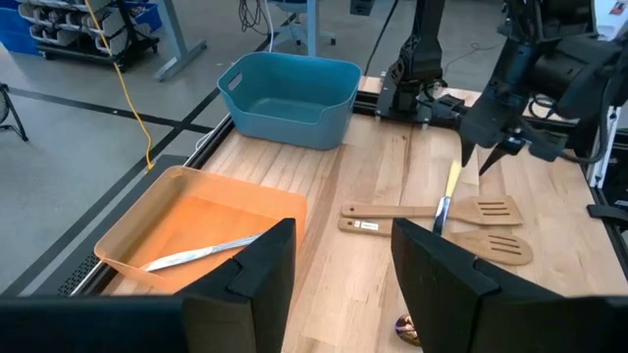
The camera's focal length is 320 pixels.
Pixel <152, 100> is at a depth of 237.5 centimeters.
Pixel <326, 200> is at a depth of 57.2 centimeters.
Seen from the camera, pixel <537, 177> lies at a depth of 60.8 centimeters.
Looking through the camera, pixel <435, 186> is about 59.3 centimeters away.
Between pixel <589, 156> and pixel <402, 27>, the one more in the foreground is pixel <589, 156>.
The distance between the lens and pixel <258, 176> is 61.5 centimeters.
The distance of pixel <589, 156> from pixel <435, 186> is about 33.7 centimeters.
